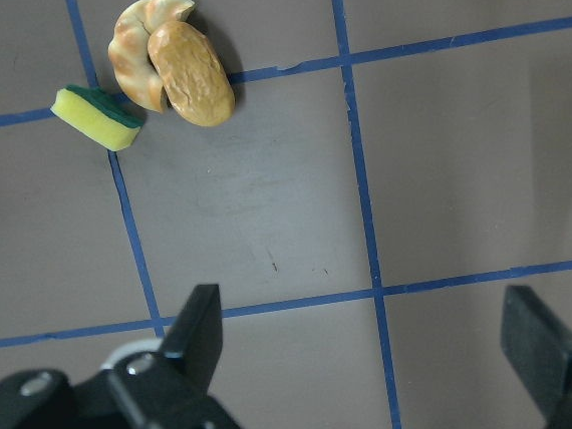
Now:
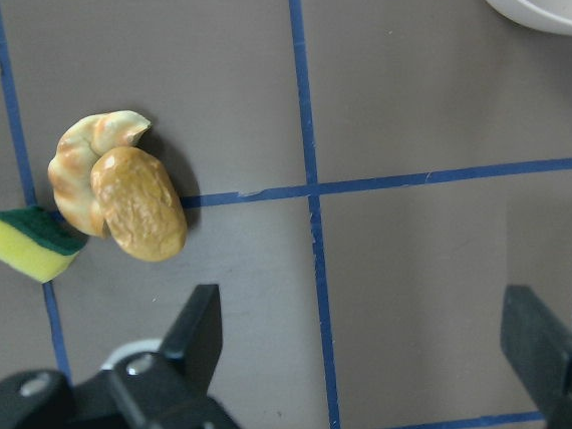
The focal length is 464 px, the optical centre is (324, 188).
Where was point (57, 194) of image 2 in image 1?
[118, 72]
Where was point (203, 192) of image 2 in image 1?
[245, 69]
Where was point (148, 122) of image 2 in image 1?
[192, 2]
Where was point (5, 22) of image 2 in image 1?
out of view
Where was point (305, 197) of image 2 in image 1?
[338, 68]
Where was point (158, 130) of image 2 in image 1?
[201, 12]
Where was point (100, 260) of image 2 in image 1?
[159, 137]
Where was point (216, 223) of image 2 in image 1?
[259, 97]
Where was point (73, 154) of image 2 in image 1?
[129, 34]
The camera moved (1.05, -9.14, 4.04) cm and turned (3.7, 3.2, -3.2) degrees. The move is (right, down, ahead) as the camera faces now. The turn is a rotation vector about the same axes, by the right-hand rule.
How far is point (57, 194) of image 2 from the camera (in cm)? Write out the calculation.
Same point in image 1: (118, 72)
Lens distortion: small
With the camera's turn undone = (118, 72) rotated by (-3.7, -3.2, 3.2) degrees = (96, 89)
Disparity in y = 89 - 194 = -105 px
Pixels from centre = 89 - 188 = -99 px
Depth = (focal length × move down - pixels from centre × move ahead) / disparity = (464 × (-9.14) - (-99) × 4.04) / (-105) = (-4240.96 - (-399.96)) / (-105) = -3841 / (-105) = 36.6 cm
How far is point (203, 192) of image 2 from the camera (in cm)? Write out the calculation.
Same point in image 1: (245, 69)
Lens distortion: small
With the camera's turn undone = (245, 69) rotated by (-3.7, -3.2, 3.2) degrees = (225, 94)
Disparity in y = 94 - 192 = -98 px
Pixels from centre = 94 - 188 = -94 px
Depth = (focal length × move down - pixels from centre × move ahead) / disparity = (464 × (-9.14) - (-94) × 4.04) / (-98) = (-4240.96 - (-379.76)) / (-98) = -3861.2 / (-98) = 39.4 cm
